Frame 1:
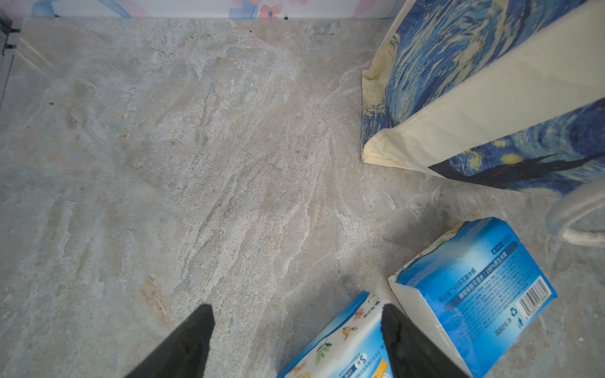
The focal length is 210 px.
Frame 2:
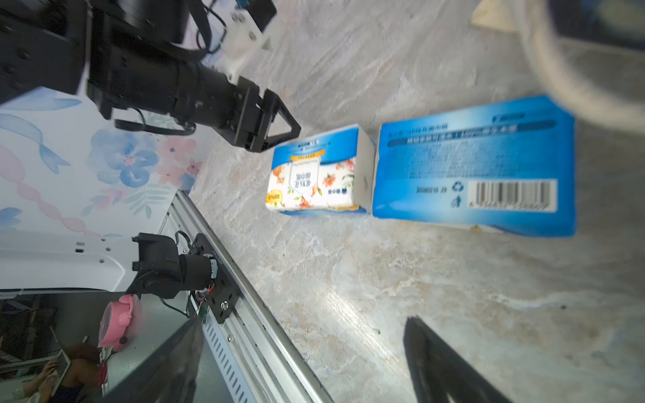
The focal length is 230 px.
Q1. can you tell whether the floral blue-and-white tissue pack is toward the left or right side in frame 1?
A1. right

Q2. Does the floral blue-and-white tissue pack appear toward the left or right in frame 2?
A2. right

